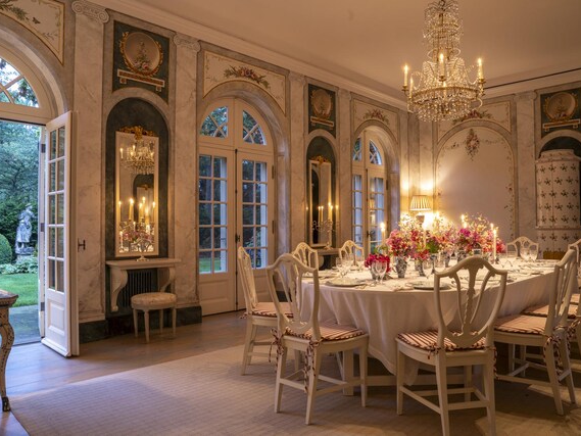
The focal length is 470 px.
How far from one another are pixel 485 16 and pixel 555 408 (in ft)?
15.6

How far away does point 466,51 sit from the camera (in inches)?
275

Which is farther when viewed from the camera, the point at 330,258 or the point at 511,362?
the point at 330,258

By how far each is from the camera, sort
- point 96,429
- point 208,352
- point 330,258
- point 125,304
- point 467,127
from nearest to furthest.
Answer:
point 96,429 < point 208,352 < point 125,304 < point 330,258 < point 467,127

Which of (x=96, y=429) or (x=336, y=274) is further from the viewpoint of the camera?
(x=336, y=274)

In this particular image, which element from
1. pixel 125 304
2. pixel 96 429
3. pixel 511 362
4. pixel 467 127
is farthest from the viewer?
pixel 467 127

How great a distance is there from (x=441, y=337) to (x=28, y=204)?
35.5ft

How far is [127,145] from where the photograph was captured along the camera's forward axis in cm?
527

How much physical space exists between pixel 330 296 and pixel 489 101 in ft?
23.1

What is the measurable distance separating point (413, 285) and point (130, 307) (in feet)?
11.1

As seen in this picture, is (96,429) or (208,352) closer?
(96,429)

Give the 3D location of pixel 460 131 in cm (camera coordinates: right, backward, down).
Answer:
(333, -919, -171)

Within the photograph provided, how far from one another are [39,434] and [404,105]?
27.5ft

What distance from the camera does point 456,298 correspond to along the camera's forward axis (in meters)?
3.00

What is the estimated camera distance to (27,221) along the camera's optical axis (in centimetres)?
1079

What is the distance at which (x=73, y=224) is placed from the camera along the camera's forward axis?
432 cm

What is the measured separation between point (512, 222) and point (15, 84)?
791 centimetres

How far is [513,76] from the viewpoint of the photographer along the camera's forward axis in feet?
27.1

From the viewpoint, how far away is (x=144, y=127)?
17.8ft

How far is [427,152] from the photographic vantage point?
31.5 feet

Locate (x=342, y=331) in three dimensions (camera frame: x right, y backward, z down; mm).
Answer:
(338, -3046, 735)

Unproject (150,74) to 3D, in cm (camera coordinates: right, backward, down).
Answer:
(-161, -546, -166)

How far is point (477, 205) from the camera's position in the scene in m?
9.00
